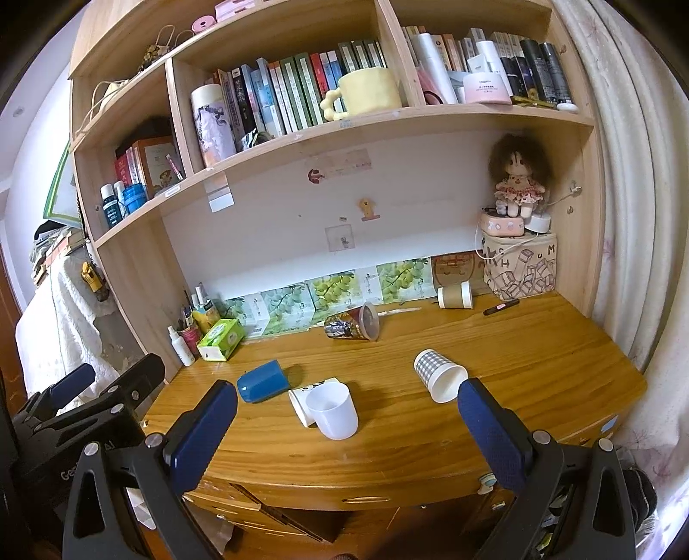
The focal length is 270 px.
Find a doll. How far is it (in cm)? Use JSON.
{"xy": [518, 191], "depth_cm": 49.8}
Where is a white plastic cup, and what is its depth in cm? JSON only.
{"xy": [333, 410], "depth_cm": 34.8}
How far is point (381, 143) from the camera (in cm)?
57.1
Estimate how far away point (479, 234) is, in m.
0.661
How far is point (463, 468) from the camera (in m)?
0.289
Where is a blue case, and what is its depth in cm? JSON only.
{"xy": [261, 381], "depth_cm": 48.8}
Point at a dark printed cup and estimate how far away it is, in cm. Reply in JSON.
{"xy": [354, 324], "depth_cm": 57.7}
